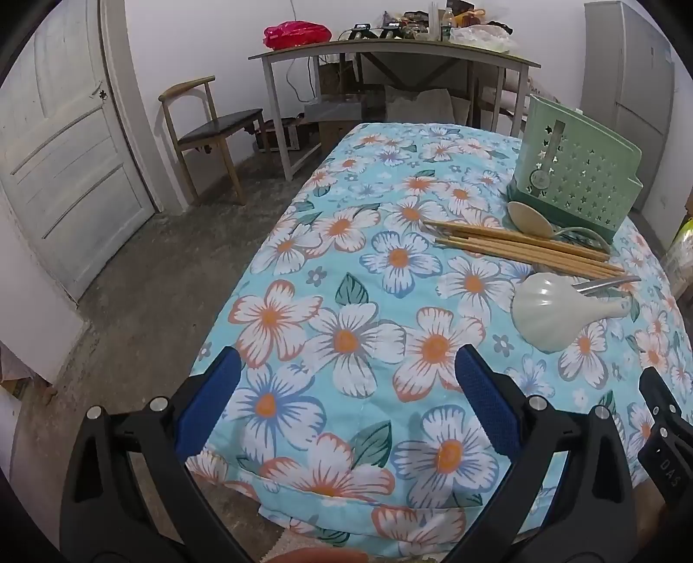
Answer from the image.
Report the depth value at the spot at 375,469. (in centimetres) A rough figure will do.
approximately 12 centimetres

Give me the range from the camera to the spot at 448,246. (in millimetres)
approximately 231 millimetres

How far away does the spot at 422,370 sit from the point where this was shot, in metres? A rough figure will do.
approximately 0.16 metres

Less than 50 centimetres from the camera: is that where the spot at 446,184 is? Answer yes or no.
yes

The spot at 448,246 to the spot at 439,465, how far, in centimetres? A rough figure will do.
approximately 18 centimetres

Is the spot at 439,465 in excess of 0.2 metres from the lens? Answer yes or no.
no

